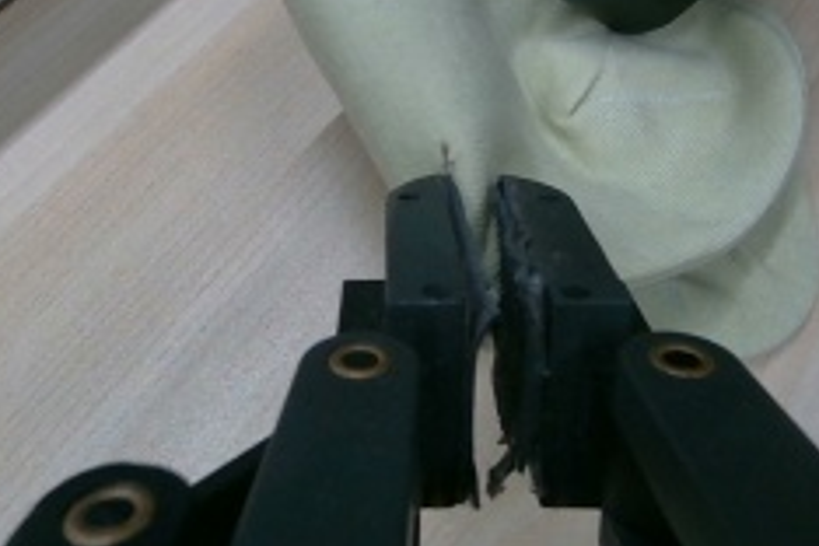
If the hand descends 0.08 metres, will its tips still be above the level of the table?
No.
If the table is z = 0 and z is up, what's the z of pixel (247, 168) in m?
0.000
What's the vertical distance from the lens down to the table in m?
0.144
